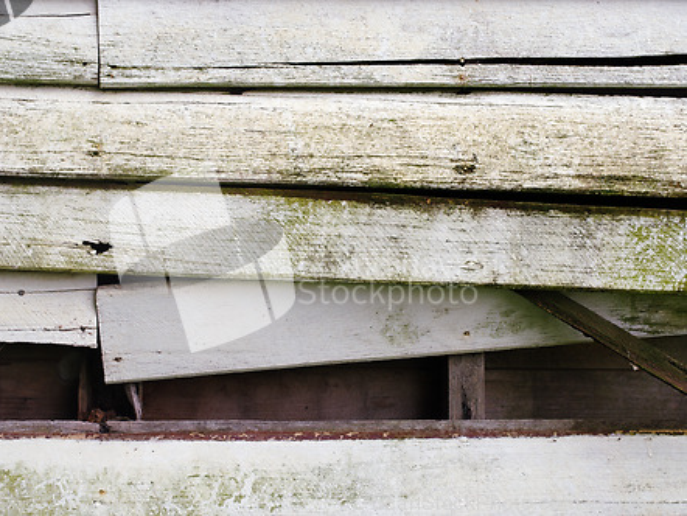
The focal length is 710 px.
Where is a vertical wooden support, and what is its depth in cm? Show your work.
Location: (467, 386)
Endpoints: (467, 355), (467, 418)
Apparent span = 418 − 355 = 63 px
Real span ≈ 9.3 cm
Distance from the camera = focal length × real span ÷ apparent span = 710 × 9.3 ÷ 63 = 104.8 cm
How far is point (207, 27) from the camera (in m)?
0.961
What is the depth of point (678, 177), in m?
0.954
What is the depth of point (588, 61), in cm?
97.4
